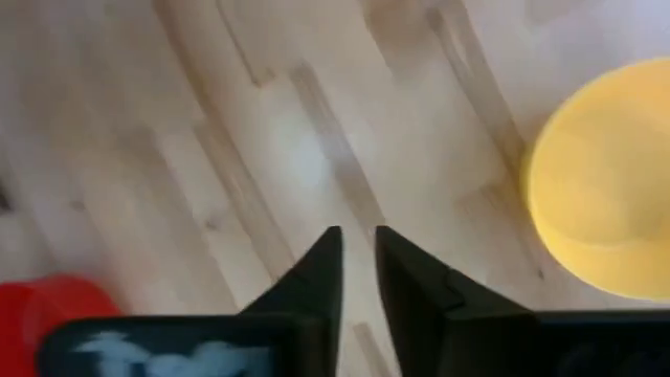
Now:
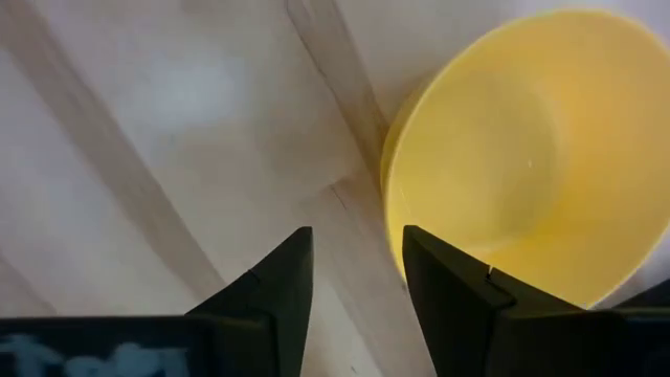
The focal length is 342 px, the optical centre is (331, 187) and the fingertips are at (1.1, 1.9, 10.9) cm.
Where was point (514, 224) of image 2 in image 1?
[647, 229]
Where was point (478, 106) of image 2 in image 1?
[605, 130]
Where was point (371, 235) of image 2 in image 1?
[512, 227]
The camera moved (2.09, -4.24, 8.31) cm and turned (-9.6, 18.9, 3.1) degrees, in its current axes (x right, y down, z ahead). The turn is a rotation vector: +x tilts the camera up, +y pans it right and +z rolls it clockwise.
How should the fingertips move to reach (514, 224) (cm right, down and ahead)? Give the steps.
Same point in image 1: (647, 229)
Lens distortion: small
With the camera's turn undone = (647, 229) rotated by (9.6, -18.9, -3.1) degrees = (482, 157)
Disparity in y = 157 − 224 = -67 px
Pixels from centre = 157 − 187 = -30 px
Depth = (focal length × move down − pixels from centre × move ahead) / disparity = (342 × (-4.24) − (-30) × 8.31) / (-67) = (-1450.08 − (-249.3)) / (-67) = -1200.78 / (-67) = 17.9 cm
Right of the camera = (x − centre x) × depth / focal length = (514 − 331) × 17.9 / 342 = 9.6 cm
Down from the camera = (y − centre y) × depth / focal length = (224 − 187) × 17.9 / 342 = 1.9 cm
Offset = (right, down, depth) − fingertips = (9.6, 1.9, 17.9) − (1.1, 1.9, 10.9) = (8.5, 0.0, 7.0) cm
Between the fingers? no
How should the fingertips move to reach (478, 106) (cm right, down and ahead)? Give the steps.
Same point in image 1: (605, 130)
Lens distortion: small
With the camera's turn undone = (605, 130) rotated by (9.6, -18.9, -3.1) degrees = (457, 74)
Disparity in y = 74 − 106 = -32 px
Pixels from centre = 74 − 187 = -113 px
Depth = (focal length × move down − pixels from centre × move ahead) / disparity = (342 × (-4.24) − (-113) × 8.31) / (-32) = (-1450.08 − (-939.03)) / (-32) = -511.05 / (-32) = 16.0 cm
Right of the camera = (x − centre x) × depth / focal length = (478 − 331) × 16.0 / 342 = 6.9 cm
Down from the camera = (y − centre y) × depth / focal length = (106 − 187) × 16.0 / 342 = -3.8 cm
Offset = (right, down, depth) − fingertips = (6.9, -3.8, 16.0) − (1.1, 1.9, 10.9) = (5.8, -5.7, 5.1) cm
Between the fingers? no
